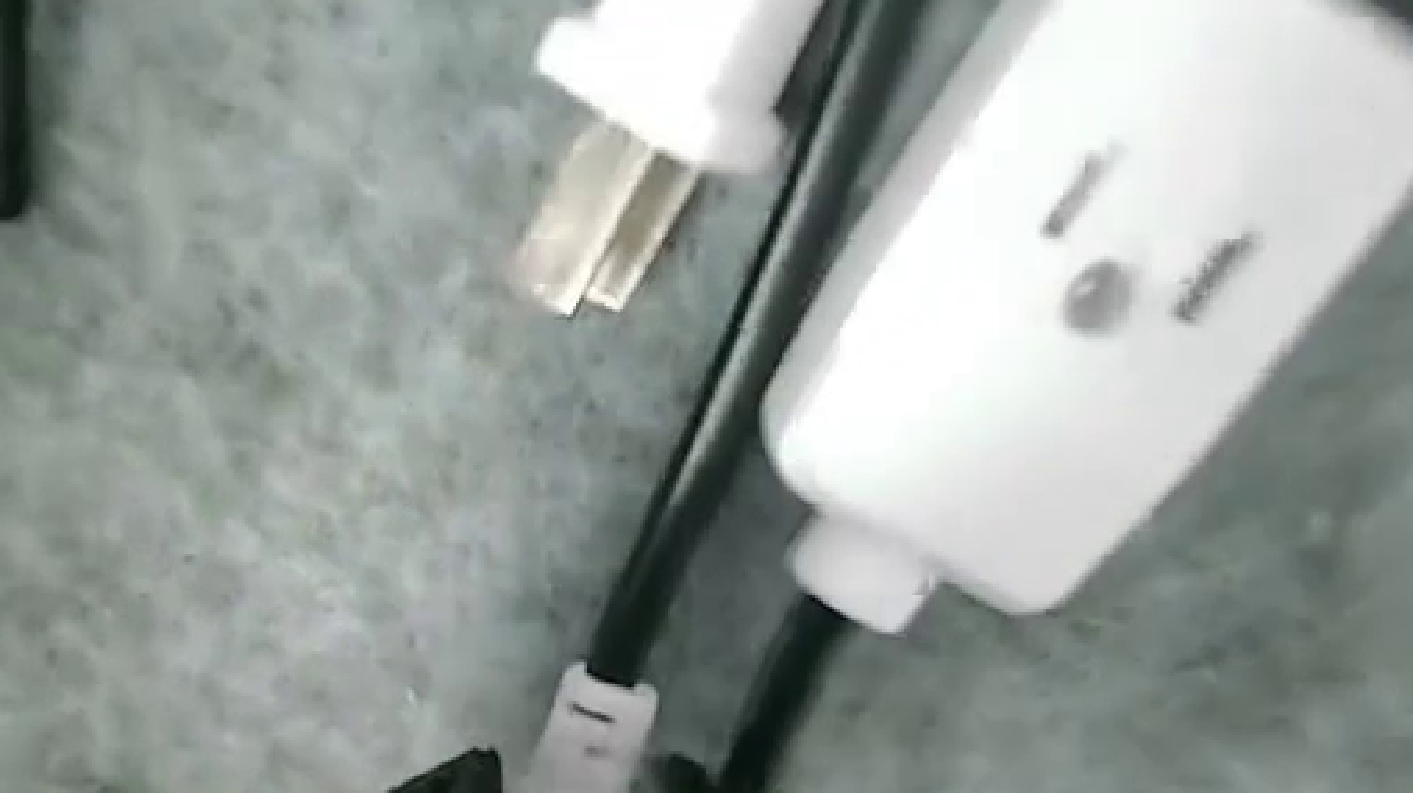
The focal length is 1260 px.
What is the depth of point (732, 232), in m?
0.119
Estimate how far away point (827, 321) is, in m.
0.108
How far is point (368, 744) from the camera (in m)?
0.142
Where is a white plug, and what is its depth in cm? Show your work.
Pixel: (1180, 129)
Edges: (908, 148), (1237, 413)
Size in the image = sqrt((1237 - 908)^2 + (413 - 148)^2) = 422 px
Real size: about 3.4 cm
Distance from the camera = focal length * real size / size in the image = 1260 * 3.4 / 422 = 10.2 cm
